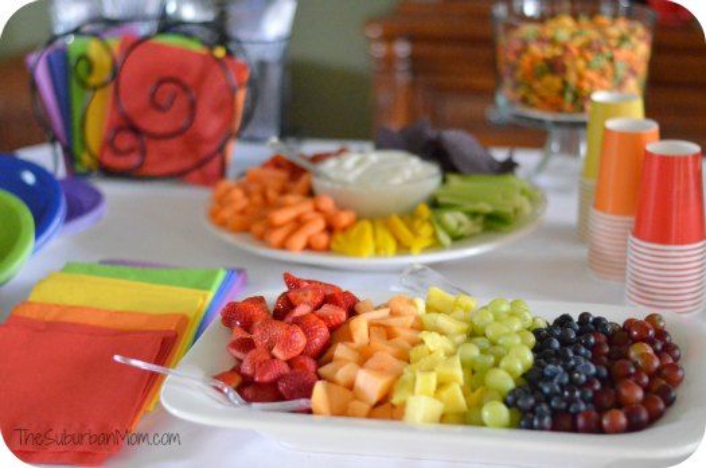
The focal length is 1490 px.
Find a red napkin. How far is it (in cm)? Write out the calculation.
Pixel: (172, 112)
Opposite edges: (121, 172), (227, 57)
Size in pixels = √((227 − 121)² + (172 − 57)²) = 156 px
True size ≈ 18.8 cm
Depth = focal length × true size / size in pixels = 1490 × 18.8 / 156 = 179.6 cm
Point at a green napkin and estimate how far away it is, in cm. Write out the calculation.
Pixel: (153, 275)
Opposite edges: (63, 268), (222, 280)
Size in pixels = √((222 − 63)² + (280 − 268)²) = 159 px
True size ≈ 15.2 cm
Depth = focal length × true size / size in pixels = 1490 × 15.2 / 159 = 142.4 cm
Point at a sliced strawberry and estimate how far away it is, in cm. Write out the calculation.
Pixel: (308, 283)
Opposite edges: (284, 280), (340, 289)
Size in pixels = √((340 − 284)² + (289 − 280)²) = 57 px
True size ≈ 5.0 cm
Depth = focal length × true size / size in pixels = 1490 × 5.0 / 57 = 130.7 cm
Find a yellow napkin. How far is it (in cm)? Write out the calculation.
Pixel: (125, 299)
Opposite edges: (36, 284), (205, 311)
Size in pixels = √((205 − 36)² + (311 − 284)²) = 171 px
True size ≈ 15.8 cm
Depth = focal length × true size / size in pixels = 1490 × 15.8 / 171 = 137.7 cm
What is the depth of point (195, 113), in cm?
177.2
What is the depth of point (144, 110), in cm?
178.6
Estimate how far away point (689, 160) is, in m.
1.359
